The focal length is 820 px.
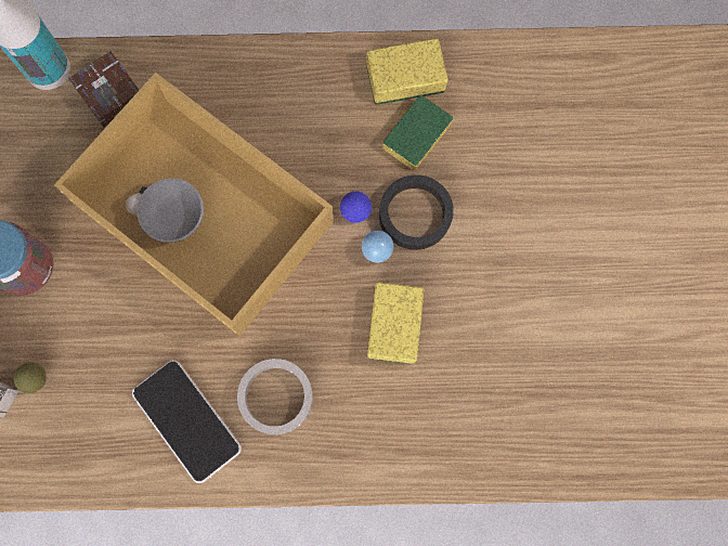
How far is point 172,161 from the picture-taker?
1.13 m

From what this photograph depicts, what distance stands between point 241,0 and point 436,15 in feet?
1.61

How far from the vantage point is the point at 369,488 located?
1.04m

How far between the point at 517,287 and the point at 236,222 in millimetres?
389

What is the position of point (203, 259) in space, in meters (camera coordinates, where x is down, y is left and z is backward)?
(-0.018, 0.217, -1.098)

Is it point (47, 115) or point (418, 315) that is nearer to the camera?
point (418, 315)

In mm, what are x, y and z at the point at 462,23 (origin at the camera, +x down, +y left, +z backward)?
(-621, -243, -2047)

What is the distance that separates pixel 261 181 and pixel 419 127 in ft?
0.75

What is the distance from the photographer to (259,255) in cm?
110.2

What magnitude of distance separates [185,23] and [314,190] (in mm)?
1100

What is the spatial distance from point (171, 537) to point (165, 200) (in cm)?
95.7

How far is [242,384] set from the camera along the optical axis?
1.04 m

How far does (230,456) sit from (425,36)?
0.65 metres

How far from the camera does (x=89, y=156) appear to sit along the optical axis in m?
1.05

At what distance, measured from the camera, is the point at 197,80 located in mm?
1156

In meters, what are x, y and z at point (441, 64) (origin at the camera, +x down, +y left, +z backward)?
(-0.287, -0.106, -1.129)

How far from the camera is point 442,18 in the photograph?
204.8 centimetres

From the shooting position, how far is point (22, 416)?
1.05 m

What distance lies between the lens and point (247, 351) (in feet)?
3.53
